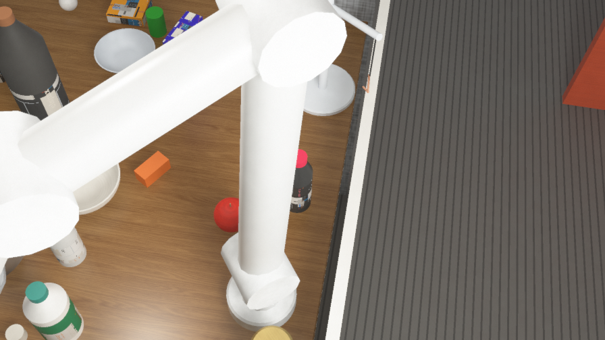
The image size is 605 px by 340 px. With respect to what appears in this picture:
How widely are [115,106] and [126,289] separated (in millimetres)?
658

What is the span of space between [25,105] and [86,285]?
1.132 ft

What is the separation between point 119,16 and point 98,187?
1.412 feet

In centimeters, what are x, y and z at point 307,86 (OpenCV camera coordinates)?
(1.1, -17.5, 142.4)

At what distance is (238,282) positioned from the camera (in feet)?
3.41

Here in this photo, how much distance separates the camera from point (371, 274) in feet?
6.68

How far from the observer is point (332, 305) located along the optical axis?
1.03 meters

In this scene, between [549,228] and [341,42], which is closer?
[341,42]

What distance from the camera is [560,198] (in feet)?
7.21

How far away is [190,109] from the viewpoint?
61.8cm

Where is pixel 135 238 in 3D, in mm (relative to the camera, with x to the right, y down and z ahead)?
(-301, 124, 1237)

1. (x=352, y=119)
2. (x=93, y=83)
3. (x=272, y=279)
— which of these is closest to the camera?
(x=272, y=279)

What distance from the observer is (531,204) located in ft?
7.16

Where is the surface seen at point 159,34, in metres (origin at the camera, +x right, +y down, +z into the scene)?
(-0.312, -0.296, 1.498)

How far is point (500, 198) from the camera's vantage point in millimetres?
2192

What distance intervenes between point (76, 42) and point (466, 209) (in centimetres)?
127.9

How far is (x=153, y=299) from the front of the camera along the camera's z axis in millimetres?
1174

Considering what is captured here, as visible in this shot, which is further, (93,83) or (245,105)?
(93,83)

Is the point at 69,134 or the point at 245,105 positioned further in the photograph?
the point at 245,105

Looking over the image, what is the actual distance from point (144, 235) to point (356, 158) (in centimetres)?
40.7

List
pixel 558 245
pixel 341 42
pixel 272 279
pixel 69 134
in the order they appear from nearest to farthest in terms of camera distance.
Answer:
pixel 69 134
pixel 341 42
pixel 272 279
pixel 558 245

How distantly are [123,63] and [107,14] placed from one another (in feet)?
0.44

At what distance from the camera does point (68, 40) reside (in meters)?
1.50
